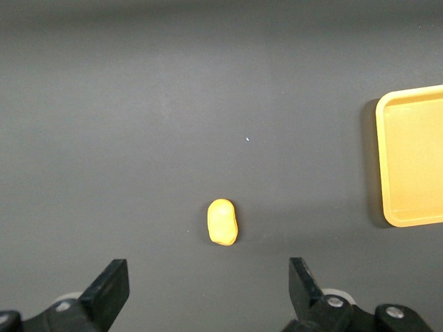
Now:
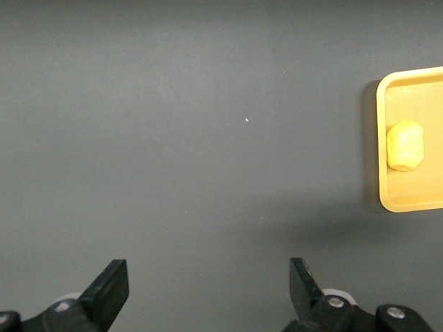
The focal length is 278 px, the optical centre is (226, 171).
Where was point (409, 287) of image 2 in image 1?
[416, 305]
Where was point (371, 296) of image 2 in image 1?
hidden
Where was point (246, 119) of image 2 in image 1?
[247, 139]
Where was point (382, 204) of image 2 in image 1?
[386, 219]
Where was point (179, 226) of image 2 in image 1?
[182, 247]
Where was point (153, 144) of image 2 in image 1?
[155, 164]
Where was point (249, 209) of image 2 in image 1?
[252, 228]
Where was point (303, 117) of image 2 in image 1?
[304, 136]
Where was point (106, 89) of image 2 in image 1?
[108, 112]
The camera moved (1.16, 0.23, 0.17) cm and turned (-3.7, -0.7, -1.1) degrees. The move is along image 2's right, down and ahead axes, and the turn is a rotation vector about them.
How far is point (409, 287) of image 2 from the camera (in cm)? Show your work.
Same point in image 1: (416, 305)
Lens distortion: small
With the camera's turn undone = (416, 305) rotated by (3.7, 0.7, 1.1) degrees = (413, 288)
Shift in x = 413 - 409 = 4 px, too small to triangulate
Depth by eye ~ 58.7 cm
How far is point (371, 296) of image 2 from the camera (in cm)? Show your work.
Same point in image 1: hidden, so can't triangulate
Depth by eye ~ 59.3 cm
